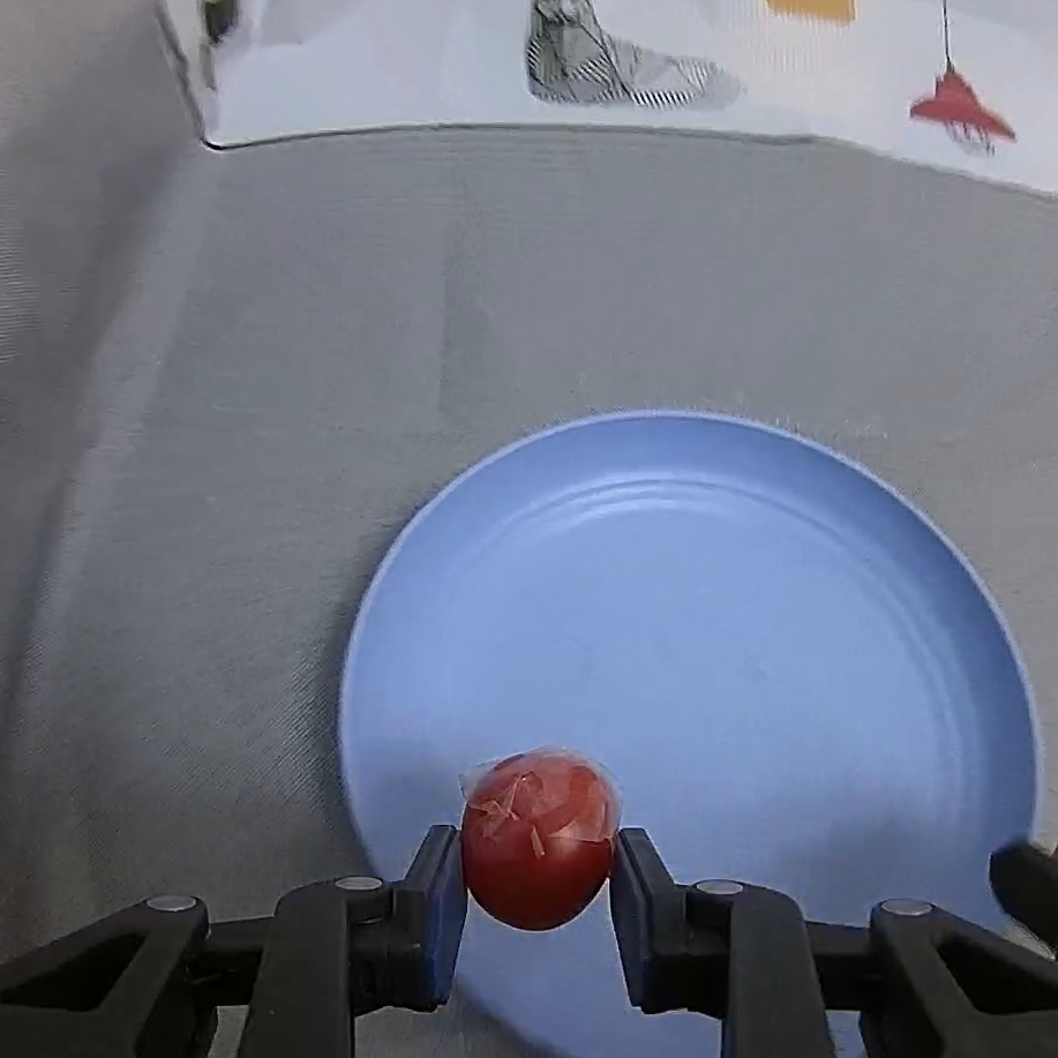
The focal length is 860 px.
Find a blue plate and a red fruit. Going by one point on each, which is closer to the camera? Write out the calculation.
Blue plate: at (712, 606), depth: about 25.5 cm
Red fruit: at (539, 825), depth: about 13.4 cm
Comparison: 13.4 < 25.5
Closer to the camera: red fruit
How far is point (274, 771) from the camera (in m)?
0.231
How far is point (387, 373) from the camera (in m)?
0.301
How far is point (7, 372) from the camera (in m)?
0.207
